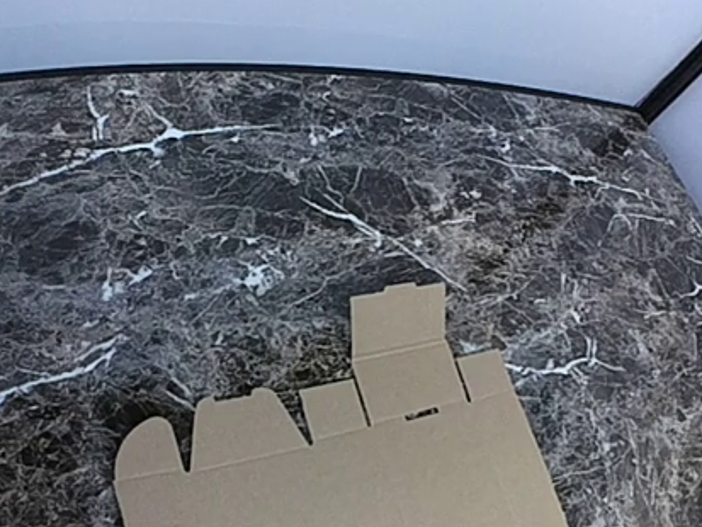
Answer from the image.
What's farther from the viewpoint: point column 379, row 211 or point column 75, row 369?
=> point column 379, row 211
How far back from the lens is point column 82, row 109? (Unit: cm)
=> about 48.3 centimeters
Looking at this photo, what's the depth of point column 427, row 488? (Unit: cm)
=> about 41.1 centimeters
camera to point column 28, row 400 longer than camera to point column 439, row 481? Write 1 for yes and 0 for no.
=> 0
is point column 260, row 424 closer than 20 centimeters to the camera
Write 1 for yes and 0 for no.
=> 0
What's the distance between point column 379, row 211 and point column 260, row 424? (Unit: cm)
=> about 23.4 centimeters
